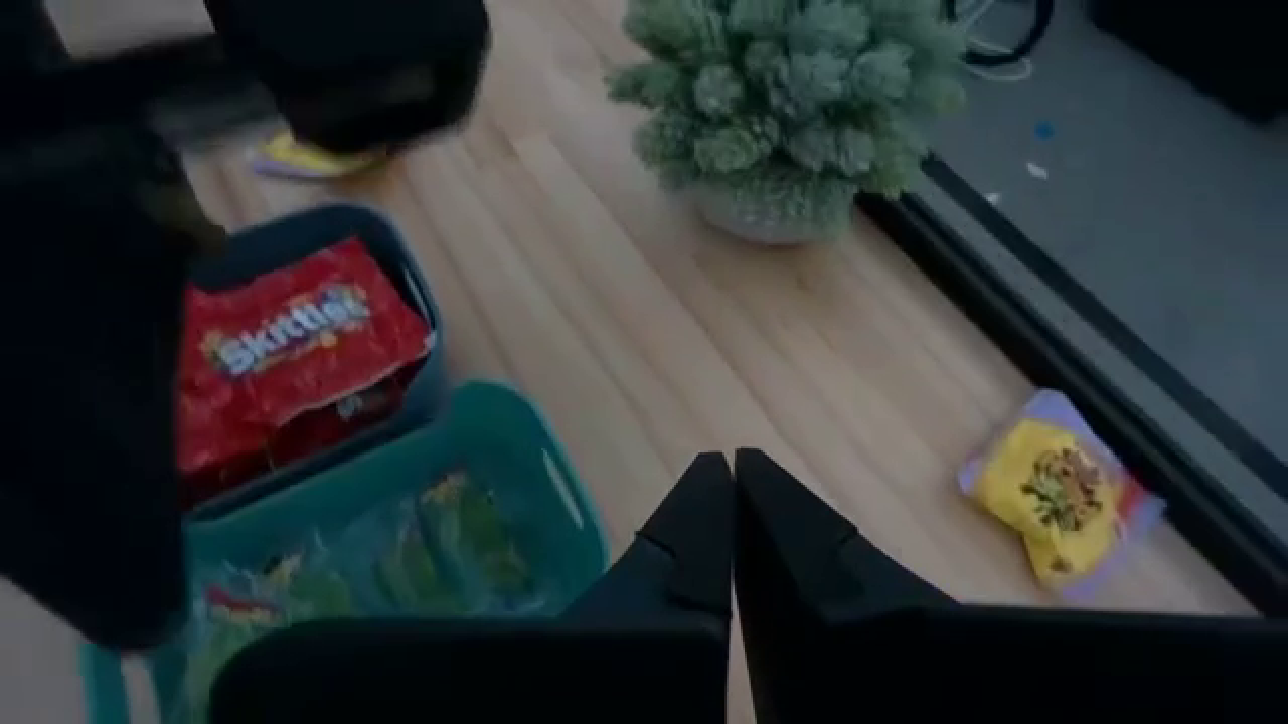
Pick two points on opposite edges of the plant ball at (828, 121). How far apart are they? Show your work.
True size ≈ 13.2 cm
Endpoints: (642, 121), (934, 121)
Size in pixels = 934 - 642 = 292 px
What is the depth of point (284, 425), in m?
0.251
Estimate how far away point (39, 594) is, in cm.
10.9
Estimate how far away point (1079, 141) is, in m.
1.680
